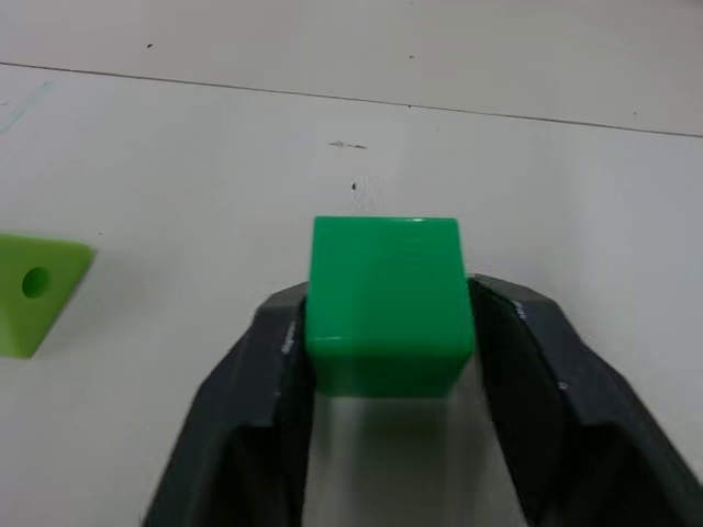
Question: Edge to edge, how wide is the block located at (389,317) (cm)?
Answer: 2.8 centimeters

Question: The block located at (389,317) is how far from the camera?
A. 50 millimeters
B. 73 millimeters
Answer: B. 73 millimeters

